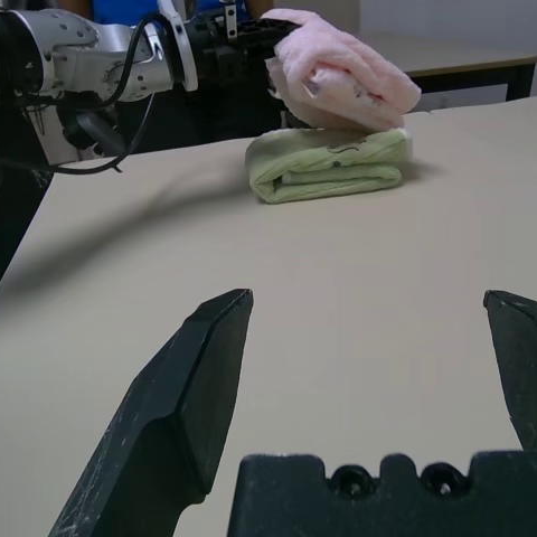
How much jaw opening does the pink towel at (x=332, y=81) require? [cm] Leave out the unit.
10.2
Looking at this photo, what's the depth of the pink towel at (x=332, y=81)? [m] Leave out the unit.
0.436
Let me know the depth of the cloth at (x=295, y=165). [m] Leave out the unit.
0.475
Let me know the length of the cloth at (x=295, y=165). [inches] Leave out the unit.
7.2
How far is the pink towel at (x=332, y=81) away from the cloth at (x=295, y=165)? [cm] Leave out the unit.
9.3
